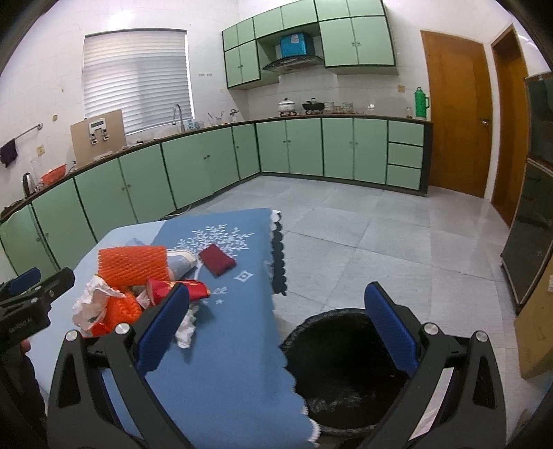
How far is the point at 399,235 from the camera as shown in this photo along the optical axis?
4.230ft

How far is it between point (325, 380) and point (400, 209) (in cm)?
155.2

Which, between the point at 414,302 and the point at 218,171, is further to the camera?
the point at 218,171

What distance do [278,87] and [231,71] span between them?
747 mm

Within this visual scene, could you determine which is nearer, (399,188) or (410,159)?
(410,159)

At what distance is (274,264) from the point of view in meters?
0.72

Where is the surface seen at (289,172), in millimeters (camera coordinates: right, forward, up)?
(136, 2623, 671)

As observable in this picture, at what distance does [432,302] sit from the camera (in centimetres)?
75.7

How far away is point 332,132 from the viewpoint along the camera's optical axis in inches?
81.32

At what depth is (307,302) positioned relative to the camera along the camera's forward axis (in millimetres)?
912

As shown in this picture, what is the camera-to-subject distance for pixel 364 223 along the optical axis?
4.864ft

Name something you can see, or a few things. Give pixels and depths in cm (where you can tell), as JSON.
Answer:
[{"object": "dark cabinet", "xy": [532, 207]}, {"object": "black-lined trash bin", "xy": [342, 373], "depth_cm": 52.2}]

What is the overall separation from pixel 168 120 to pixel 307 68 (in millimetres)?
1922

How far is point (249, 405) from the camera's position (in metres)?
0.17

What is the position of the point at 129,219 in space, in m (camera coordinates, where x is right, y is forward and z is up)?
(-1.313, 1.530, 0.056)

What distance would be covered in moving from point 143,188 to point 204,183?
69.4 centimetres

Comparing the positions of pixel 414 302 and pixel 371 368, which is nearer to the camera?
pixel 371 368

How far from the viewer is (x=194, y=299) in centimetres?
26.2
